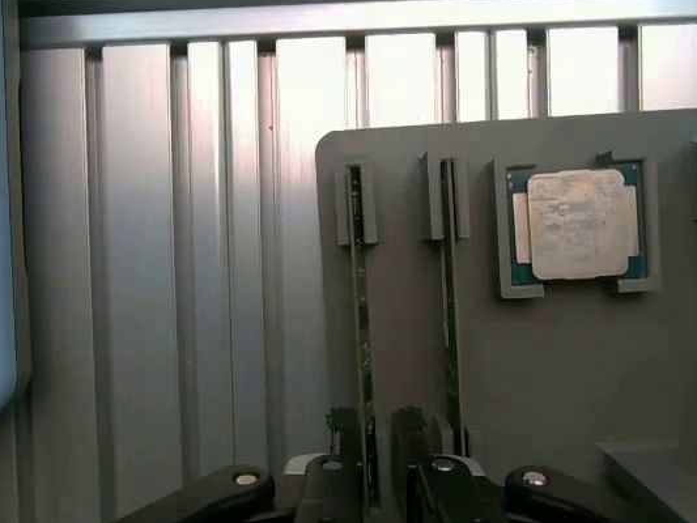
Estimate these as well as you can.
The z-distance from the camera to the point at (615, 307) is 0.220 m.
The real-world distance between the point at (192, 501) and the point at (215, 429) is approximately 0.152 m.
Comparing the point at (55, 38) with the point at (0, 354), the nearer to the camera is the point at (0, 354).
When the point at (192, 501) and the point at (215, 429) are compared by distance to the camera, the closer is the point at (192, 501).
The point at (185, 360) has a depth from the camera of 0.233 m.
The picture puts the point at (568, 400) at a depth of 0.222 m.
